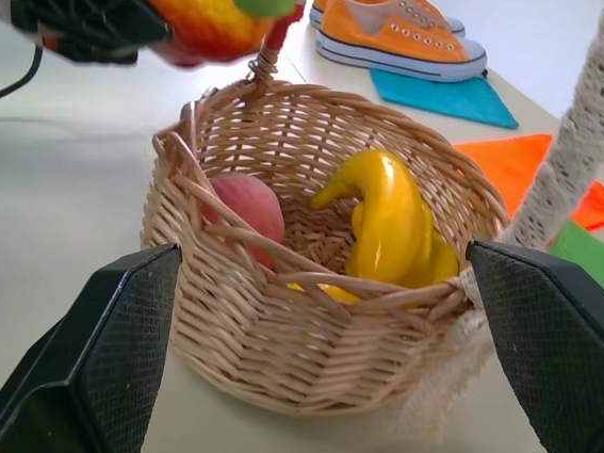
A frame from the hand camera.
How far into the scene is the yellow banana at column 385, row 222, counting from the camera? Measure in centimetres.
approx. 23.8 cm
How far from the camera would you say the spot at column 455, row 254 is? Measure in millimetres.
approx. 259 mm
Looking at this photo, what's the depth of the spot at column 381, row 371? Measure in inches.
approx. 7.3 in
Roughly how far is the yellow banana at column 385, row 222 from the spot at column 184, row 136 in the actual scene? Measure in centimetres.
approx. 11.7 cm
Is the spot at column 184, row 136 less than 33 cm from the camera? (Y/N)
Y
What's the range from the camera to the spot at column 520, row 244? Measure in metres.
approx. 0.151 m
